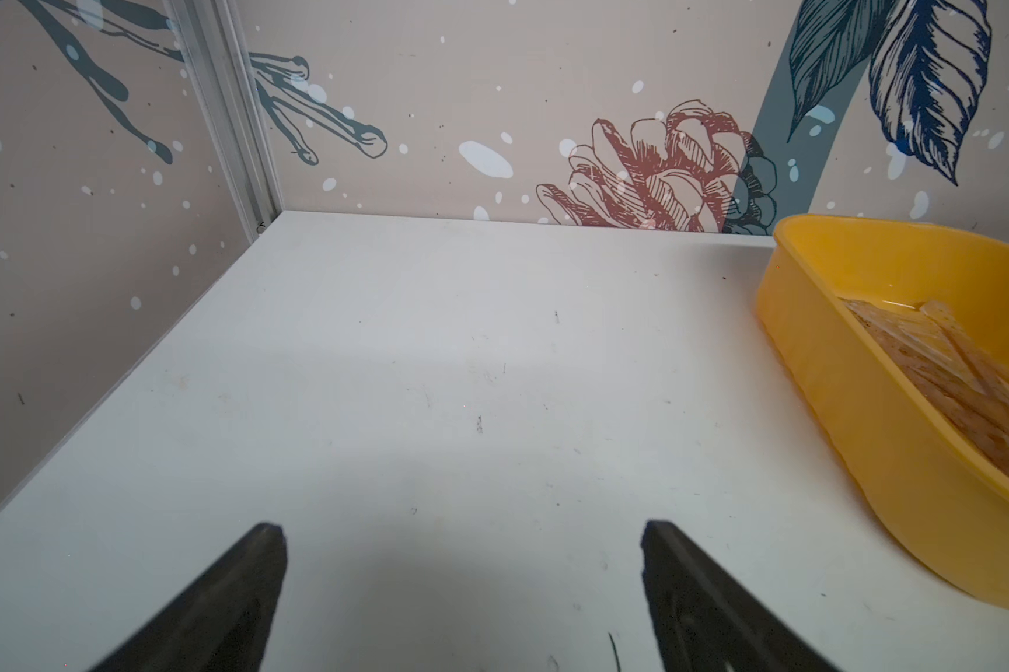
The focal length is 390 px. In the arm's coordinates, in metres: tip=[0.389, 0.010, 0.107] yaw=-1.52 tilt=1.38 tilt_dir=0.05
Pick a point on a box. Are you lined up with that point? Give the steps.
Box: at (880, 408)
Going straight down, the gripper lands at: (461, 664)
Gap right in the image ≈ 0.202 m
Gap up in the image ≈ 0.080 m
Image right, in the arm's axes = (cos(yaw), sin(yaw)) = (cos(-1.52), sin(-1.52)) = (0.051, -0.999)
Image up, in the arm's axes = (-sin(yaw), cos(yaw)) = (0.999, 0.051)
Move = gap right × image right + gap up × image up = 0.202 × (0.051, -0.999) + 0.080 × (0.999, 0.051) = (0.090, -0.198) m
New position = tip + move = (0.389, 0.010) + (0.090, -0.198) = (0.479, -0.188) m
Length of the move = √(0.090² + (-0.198)²) = 0.217 m
Lined up (within 0.02 m)? 0.217 ≥ 0.02, so no
